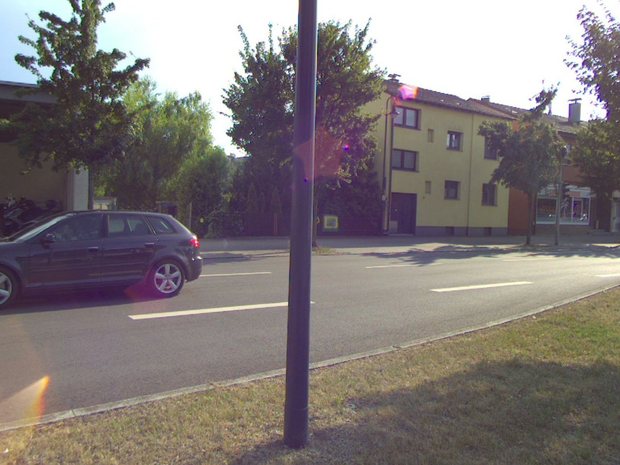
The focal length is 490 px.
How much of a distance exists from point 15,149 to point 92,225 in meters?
7.13

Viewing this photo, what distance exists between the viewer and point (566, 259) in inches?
663

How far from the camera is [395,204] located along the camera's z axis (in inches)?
1065

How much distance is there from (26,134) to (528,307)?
497 inches

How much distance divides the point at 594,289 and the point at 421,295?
3306 mm

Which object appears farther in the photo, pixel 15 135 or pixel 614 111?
pixel 15 135

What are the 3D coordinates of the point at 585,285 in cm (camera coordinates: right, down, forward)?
(545, 101, 1040)

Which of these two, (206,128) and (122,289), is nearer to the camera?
(122,289)

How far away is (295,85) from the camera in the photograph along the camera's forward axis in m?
2.63

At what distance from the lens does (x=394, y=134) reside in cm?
2605

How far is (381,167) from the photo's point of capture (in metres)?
25.6

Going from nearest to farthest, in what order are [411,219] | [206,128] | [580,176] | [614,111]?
[614,111], [411,219], [206,128], [580,176]

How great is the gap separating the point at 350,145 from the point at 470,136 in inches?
547

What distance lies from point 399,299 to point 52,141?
10275mm

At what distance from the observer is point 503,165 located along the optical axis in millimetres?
25907

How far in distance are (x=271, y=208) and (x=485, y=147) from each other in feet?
38.2

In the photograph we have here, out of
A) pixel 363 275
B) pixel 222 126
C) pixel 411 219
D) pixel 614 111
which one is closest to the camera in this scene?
pixel 614 111

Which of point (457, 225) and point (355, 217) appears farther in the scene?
point (457, 225)

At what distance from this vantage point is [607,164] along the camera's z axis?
3039cm

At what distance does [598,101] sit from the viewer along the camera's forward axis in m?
7.36

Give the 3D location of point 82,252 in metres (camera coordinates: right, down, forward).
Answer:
(-3.45, 0.30, 7.11)

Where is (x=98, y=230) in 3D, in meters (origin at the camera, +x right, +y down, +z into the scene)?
(-3.51, -0.03, 7.76)

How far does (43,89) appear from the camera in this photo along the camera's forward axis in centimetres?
1287
